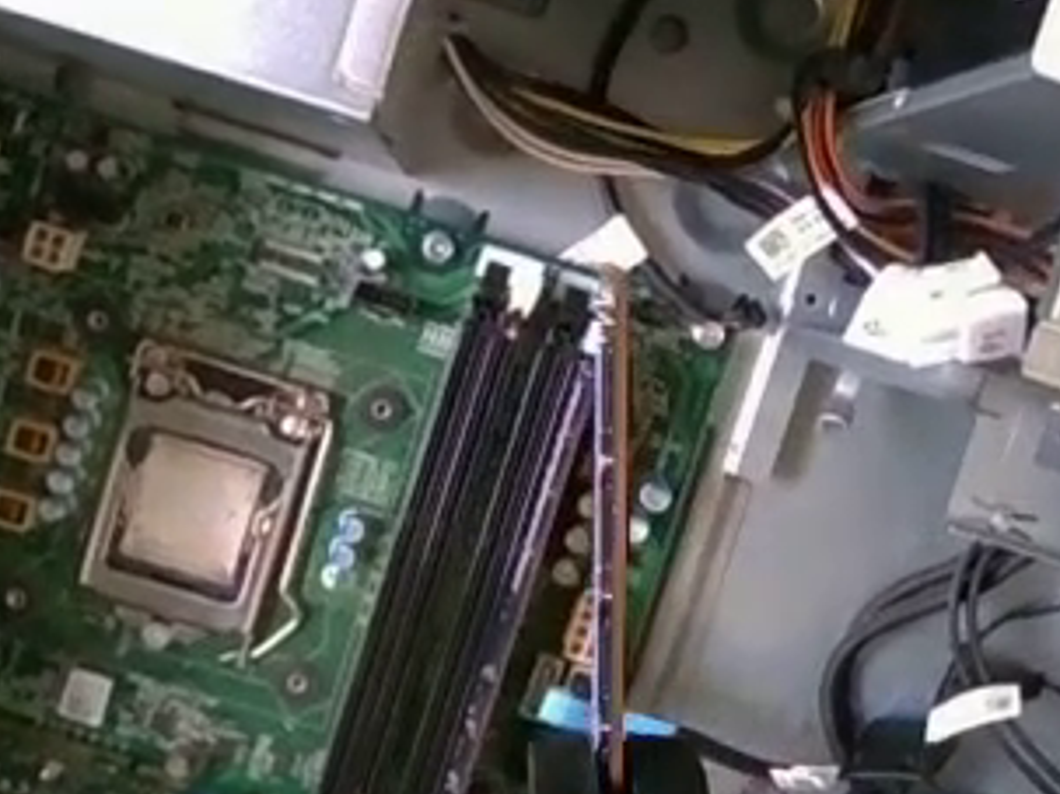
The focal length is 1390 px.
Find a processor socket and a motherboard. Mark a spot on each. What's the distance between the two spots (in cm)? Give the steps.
Processor socket: pixel (201, 522), depth ≈ 34.9 cm
Motherboard: pixel (138, 585), depth ≈ 34.9 cm
Difference in the image plane ≈ 2.3 cm
Depth difference = 34.9 − 34.9 = 0.0 cm
Total distance = √(difference in the image plane² + depth difference²) = √(2.3² + 0.0²) = 2.3 cm
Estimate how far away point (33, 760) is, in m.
0.338
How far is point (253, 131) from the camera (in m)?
0.354
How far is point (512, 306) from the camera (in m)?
0.338
